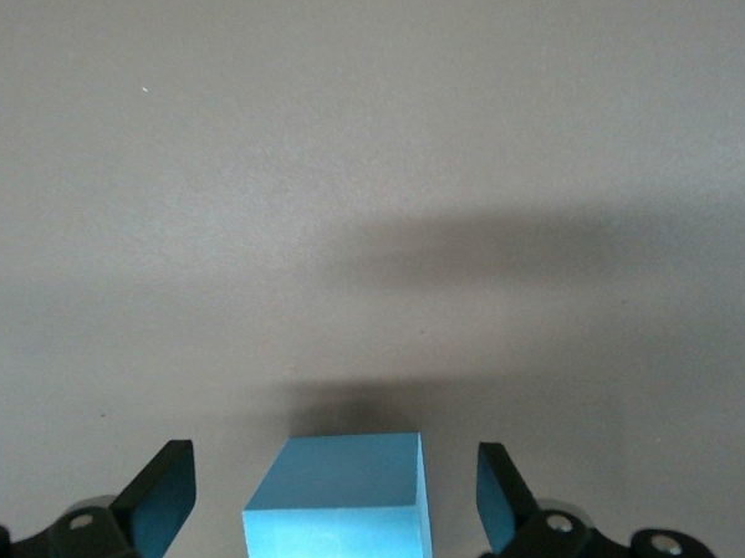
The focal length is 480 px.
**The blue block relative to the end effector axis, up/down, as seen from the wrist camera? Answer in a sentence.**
Shift 0.7 cm down to line up.

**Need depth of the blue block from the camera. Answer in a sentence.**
It's 15.1 cm away.

